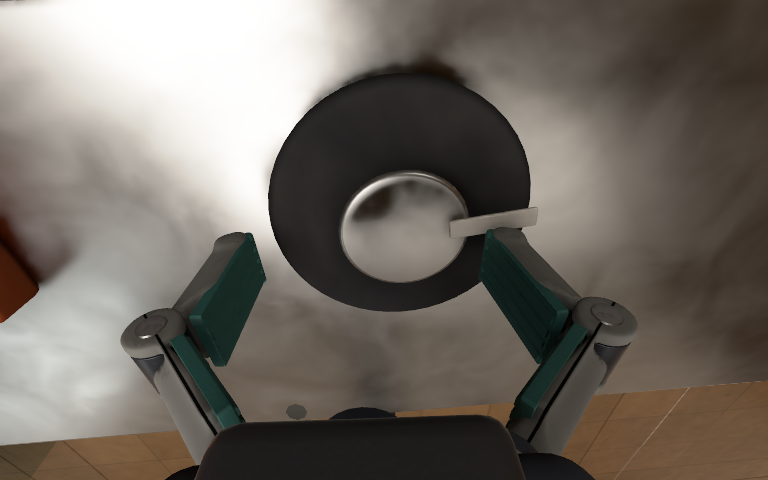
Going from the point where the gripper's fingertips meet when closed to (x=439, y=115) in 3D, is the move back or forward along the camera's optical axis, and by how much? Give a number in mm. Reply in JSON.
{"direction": "back", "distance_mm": 21}

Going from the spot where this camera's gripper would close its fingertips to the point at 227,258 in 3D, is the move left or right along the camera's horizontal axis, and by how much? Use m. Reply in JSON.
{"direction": "left", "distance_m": 0.051}

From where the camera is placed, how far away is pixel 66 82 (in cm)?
12.6

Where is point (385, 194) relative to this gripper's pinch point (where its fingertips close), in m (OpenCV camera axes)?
(0.004, -0.021, -0.017)

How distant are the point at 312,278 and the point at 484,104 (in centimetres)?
10.1

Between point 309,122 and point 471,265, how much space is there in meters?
0.093

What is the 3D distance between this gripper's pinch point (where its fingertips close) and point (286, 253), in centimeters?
4.0

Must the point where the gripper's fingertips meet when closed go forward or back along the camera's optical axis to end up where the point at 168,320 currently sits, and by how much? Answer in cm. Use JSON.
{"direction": "back", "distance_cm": 4.5}

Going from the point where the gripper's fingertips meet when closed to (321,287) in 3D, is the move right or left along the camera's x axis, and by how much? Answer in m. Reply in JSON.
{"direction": "left", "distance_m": 0.026}

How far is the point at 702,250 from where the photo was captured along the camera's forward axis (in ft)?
0.639

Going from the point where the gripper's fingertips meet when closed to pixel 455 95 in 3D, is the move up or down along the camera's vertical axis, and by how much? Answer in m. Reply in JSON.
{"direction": "up", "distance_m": 0.054}

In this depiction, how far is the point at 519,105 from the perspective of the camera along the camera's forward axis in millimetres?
142

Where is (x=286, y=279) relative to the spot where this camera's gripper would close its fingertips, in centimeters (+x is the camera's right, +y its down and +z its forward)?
(-5.2, 1.8, 5.0)

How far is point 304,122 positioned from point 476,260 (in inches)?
3.70

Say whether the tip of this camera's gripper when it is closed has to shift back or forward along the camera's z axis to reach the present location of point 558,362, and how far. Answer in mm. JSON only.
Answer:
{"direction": "back", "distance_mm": 58}

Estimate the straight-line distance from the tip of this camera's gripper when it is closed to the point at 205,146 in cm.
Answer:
8.7

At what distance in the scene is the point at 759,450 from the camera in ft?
7.863

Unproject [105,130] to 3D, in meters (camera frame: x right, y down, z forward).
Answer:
(-0.116, -0.045, 0.137)

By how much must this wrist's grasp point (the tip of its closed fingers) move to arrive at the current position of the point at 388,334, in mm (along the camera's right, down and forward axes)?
(6, 58, 80)

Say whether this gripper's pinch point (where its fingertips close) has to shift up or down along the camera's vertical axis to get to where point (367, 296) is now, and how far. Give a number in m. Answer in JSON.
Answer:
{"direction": "down", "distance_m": 0.023}
